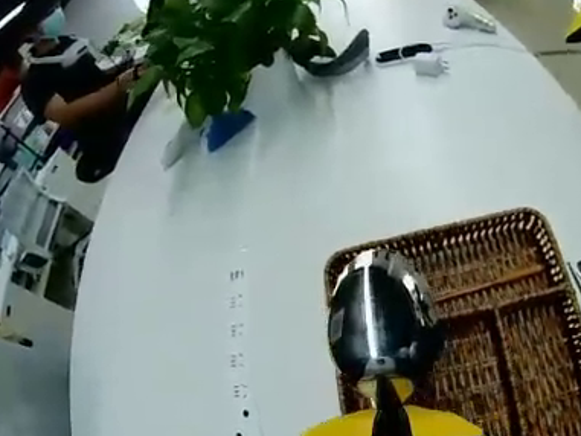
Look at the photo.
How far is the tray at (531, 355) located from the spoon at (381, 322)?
24.9 centimetres
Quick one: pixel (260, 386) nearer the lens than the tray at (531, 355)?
No
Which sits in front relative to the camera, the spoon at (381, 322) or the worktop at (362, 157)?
The spoon
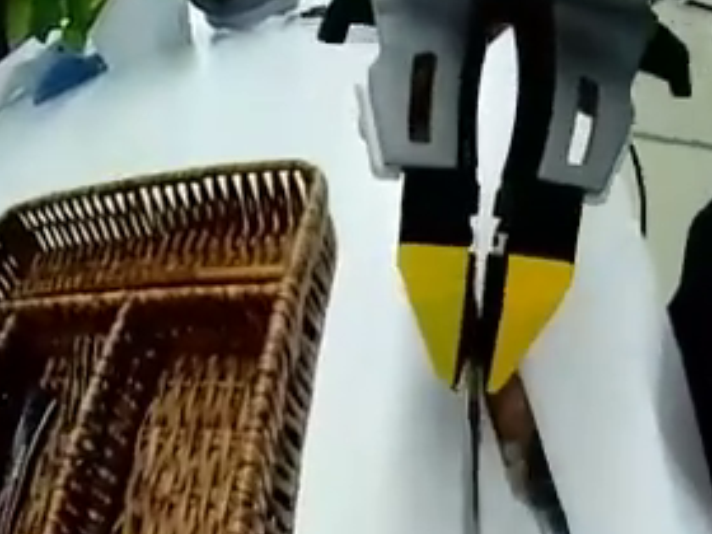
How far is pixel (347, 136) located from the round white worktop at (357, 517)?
30.1 centimetres
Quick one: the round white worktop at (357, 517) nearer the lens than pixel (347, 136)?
Yes
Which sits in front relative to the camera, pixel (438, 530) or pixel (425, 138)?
Pixel (425, 138)
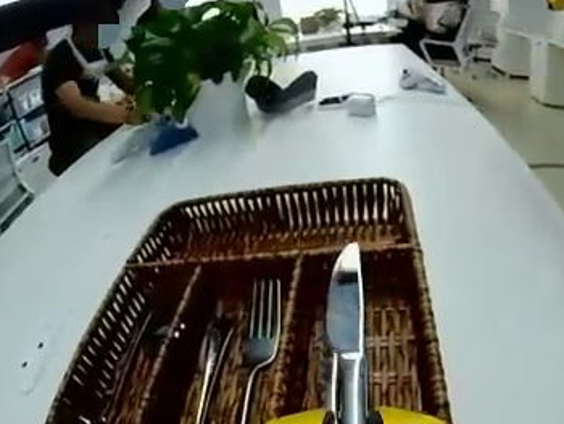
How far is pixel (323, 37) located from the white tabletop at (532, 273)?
332.6 centimetres
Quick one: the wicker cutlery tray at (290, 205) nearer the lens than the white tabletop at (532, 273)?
No
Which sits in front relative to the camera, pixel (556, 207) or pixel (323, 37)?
Pixel (556, 207)
